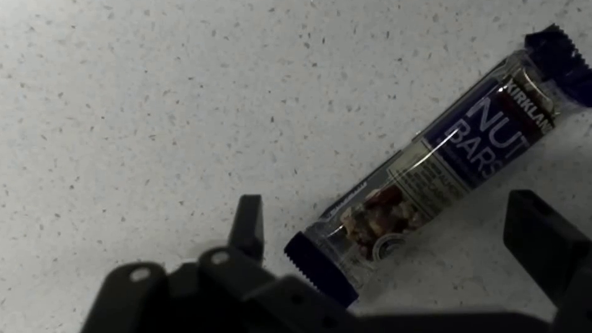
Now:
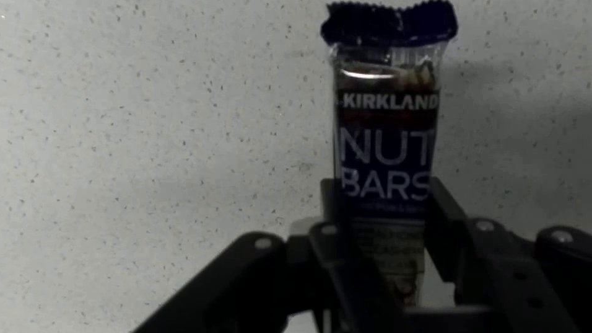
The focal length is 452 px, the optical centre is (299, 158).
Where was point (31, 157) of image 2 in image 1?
[71, 155]
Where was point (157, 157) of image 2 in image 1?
[236, 142]
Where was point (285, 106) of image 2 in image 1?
[408, 58]
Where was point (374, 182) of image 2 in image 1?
moved
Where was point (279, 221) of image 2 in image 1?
hidden
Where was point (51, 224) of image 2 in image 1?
[94, 244]
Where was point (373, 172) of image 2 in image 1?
moved
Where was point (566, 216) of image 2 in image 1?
out of view
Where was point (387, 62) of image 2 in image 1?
moved
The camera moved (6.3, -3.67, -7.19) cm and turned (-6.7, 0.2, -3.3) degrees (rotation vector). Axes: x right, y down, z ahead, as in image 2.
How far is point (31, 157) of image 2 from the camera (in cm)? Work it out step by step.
In image 1: (71, 155)
Lens distortion: small
Without the rotation = (71, 155) rotated by (6.7, -0.2, 3.3) degrees = (69, 88)
Disparity in y = 88 − 157 = -69 px
Pixels from centre = 88 − 158 = -70 px
Depth = (focal length × move down − pixels from centre × move ahead) ÷ disparity = (452 × (-3.67) − (-70) × (-7.19)) ÷ (-69) = (-1658.84 − 503.3) ÷ (-69) = -2162.14 ÷ (-69) = 31.3 cm
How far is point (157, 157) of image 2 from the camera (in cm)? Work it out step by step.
In image 1: (236, 142)
Lens distortion: small
Without the rotation = (236, 142) rotated by (6.7, -0.2, 3.3) degrees = (236, 85)
Disparity in x = 236 − 157 = 79 px
Pixels from centre = 236 − 299 = -63 px
Depth = (focal length × move right − pixels from centre × move ahead) ÷ disparity = (452 × 6.3 − (-63) × (-7.19)) ÷ 79 = (2847.6 − 452.97) ÷ 79 = 2394.63 ÷ 79 = 30.3 cm
